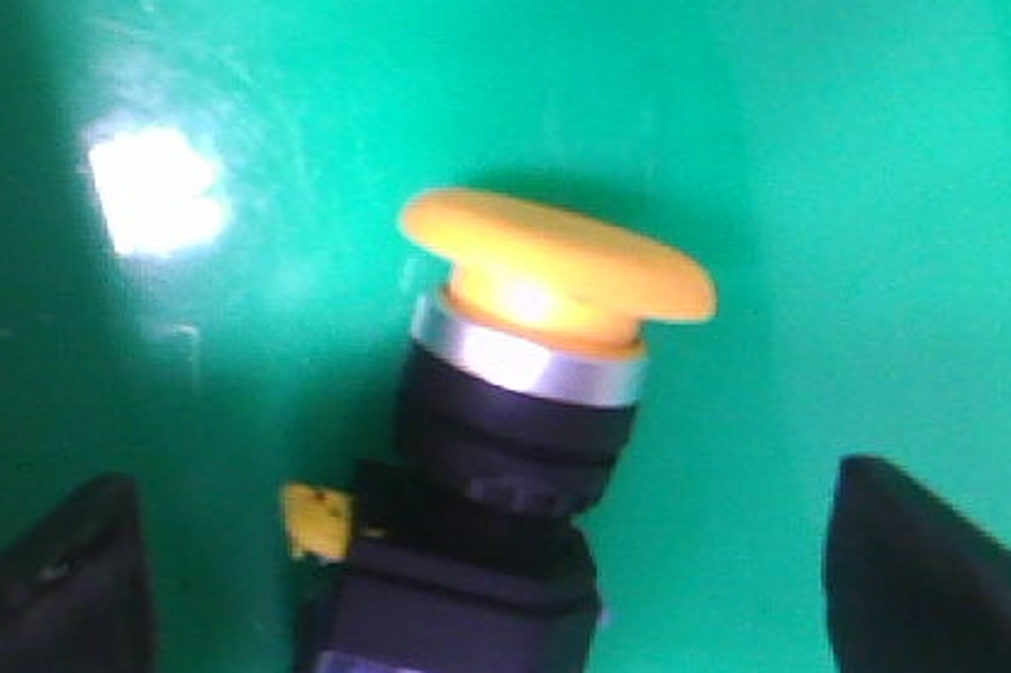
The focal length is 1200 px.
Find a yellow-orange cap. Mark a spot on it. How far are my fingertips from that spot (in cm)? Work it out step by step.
Where the fingertips would meet: pixel (507, 564), depth ≈ 11.7 cm
Yellow-orange cap: pixel (573, 281), depth ≈ 11.6 cm
Forward = object depth - fingertip depth = 11.6 - 11.7 = -0.1 cm
Right of the fingertips ≈ 0.6 cm
Down from the fingertips ≈ -2.7 cm
Straight-line distance = √(forward² + right² + down²) = √((-0.1)² + 0.6² + (-2.7)²) = 2.8 cm
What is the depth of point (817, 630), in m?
0.15
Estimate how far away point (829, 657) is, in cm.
14.8
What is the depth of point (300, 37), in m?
0.13
